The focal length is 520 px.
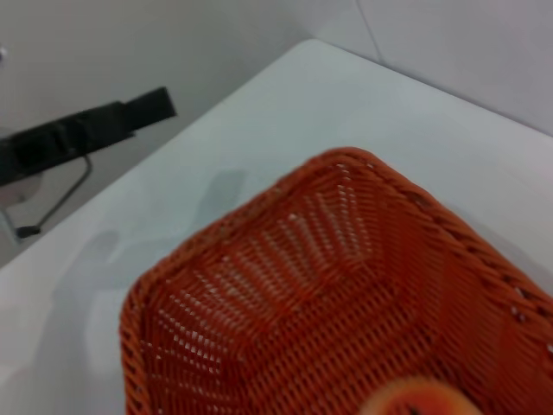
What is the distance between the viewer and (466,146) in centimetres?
56.0

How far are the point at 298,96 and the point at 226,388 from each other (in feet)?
1.443

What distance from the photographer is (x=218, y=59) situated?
2.781 ft

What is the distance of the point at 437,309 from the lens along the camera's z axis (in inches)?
16.91

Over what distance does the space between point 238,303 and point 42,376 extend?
26.3 cm

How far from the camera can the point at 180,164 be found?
772 mm

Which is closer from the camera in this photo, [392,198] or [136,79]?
[392,198]

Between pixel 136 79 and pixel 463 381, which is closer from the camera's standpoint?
pixel 463 381

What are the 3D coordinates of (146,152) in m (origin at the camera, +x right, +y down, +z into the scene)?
(-0.226, -0.093, 0.872)

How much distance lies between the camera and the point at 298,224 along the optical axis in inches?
19.20

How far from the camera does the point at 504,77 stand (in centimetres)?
52.6

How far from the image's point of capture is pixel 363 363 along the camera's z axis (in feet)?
1.485

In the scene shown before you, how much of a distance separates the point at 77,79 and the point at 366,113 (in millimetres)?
421

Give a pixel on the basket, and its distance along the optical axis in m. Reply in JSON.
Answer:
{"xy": [285, 286], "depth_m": 0.511}

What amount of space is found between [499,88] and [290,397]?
370 mm

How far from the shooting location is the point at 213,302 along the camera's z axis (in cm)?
48.3

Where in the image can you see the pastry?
[419, 402]

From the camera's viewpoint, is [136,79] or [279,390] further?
[136,79]

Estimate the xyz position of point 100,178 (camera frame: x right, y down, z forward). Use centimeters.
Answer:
(-29.5, -4.9, 85.5)
